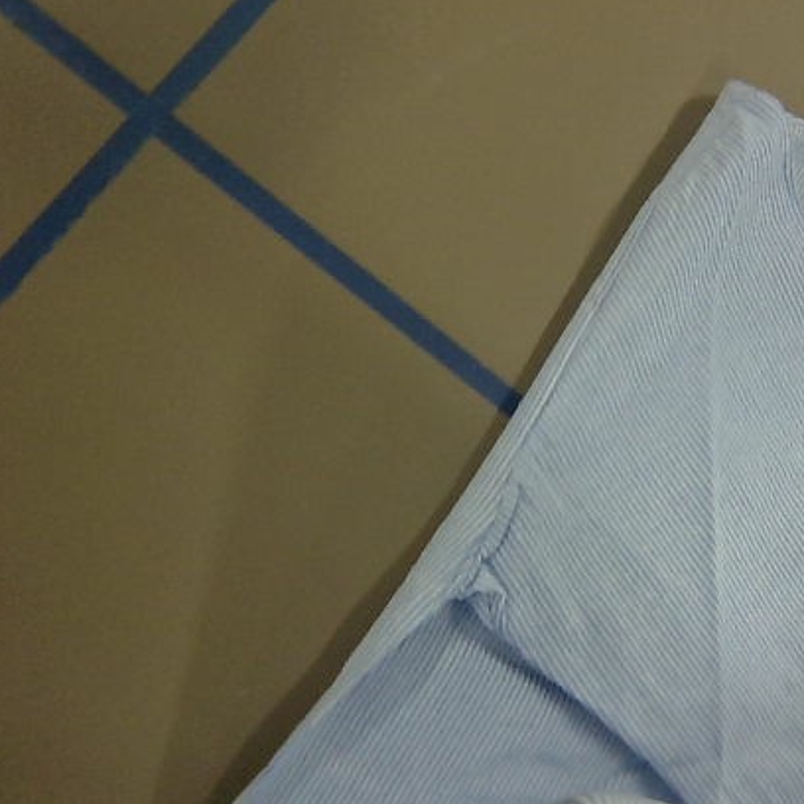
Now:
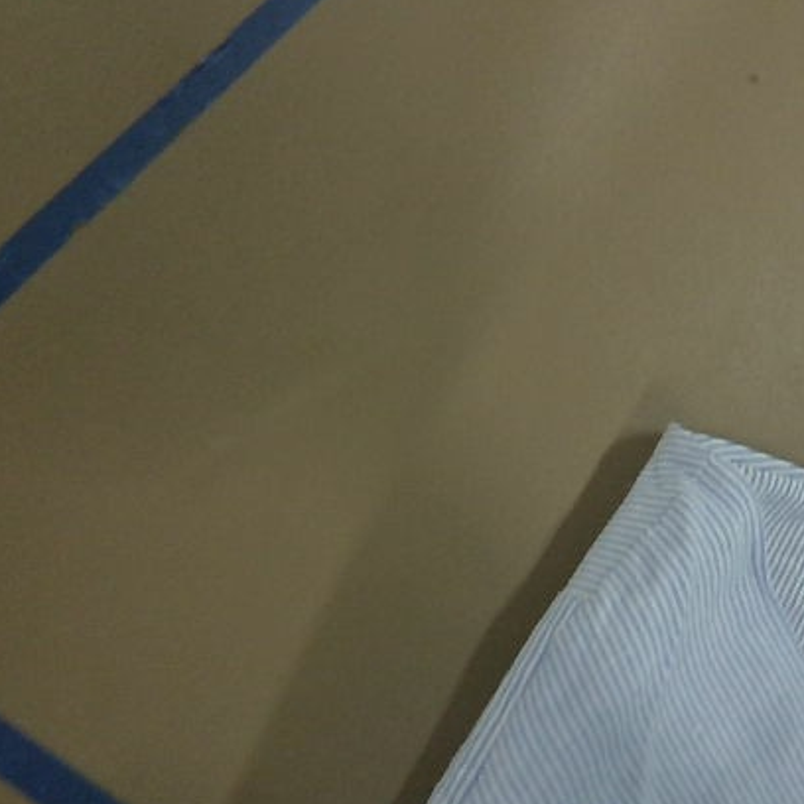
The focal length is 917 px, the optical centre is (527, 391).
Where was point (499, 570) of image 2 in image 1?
[617, 174]
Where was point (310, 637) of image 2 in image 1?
[502, 203]
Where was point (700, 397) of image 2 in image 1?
[746, 72]
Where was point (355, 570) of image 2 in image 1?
[527, 164]
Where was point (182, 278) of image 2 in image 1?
out of view
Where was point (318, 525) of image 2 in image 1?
[503, 133]
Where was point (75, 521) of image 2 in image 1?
[360, 116]
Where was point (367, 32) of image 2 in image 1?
out of view
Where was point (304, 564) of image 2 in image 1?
[496, 157]
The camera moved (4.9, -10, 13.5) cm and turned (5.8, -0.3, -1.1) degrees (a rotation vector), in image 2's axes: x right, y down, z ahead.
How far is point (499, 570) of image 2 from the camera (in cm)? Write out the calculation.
Match in image 1: (617, 174)
Lens distortion: small
Corrected for the turn = (617, 174) rotated by (-5.8, 0.3, 1.1) degrees = (623, 272)
Shift in y = 272 - 570 = -298 px
Pixels from centre = 272 - 391 = -119 px
Depth = (focal length · move down - pixels from centre · move ahead) / shift = (917 · (-10) - (-119) · 13.5) / (-298) = (-9170 - (-1606.5)) / (-298) = -7563.5 / (-298) = 25.4 cm
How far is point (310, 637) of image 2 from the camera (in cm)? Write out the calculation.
Match in image 1: (502, 203)
Lens distortion: small
Corrected for the turn = (502, 203) rotated by (-5.8, 0.3, 1.1) degrees = (510, 298)
Shift in y = 298 - 637 = -339 px
Pixels from centre = 298 - 391 = -93 px
Depth = (focal length · move down - pixels from centre · move ahead) / shift = (917 · (-10) - (-93) · 13.5) / (-339) = (-9170 - (-1255.5)) / (-339) = -7914.5 / (-339) = 23.3 cm
